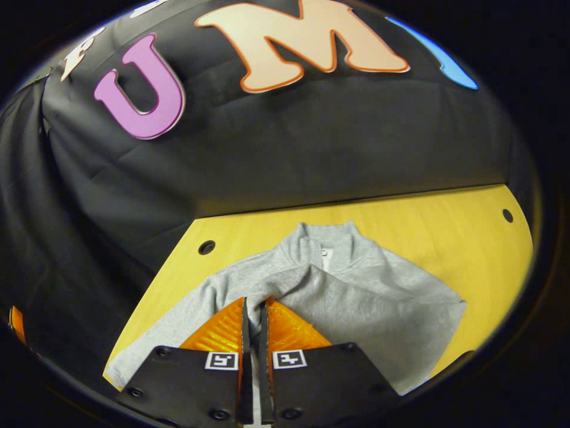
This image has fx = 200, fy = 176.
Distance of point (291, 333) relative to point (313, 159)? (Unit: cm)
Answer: Around 40.1 centimeters.
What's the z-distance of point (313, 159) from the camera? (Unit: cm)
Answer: Around 41.8 centimeters.
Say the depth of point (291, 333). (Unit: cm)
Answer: Around 8.5 centimeters.
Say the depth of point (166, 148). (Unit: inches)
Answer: Around 15.0 inches.
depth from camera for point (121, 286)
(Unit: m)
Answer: Around 0.572 meters.
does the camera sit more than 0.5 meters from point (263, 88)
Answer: No.
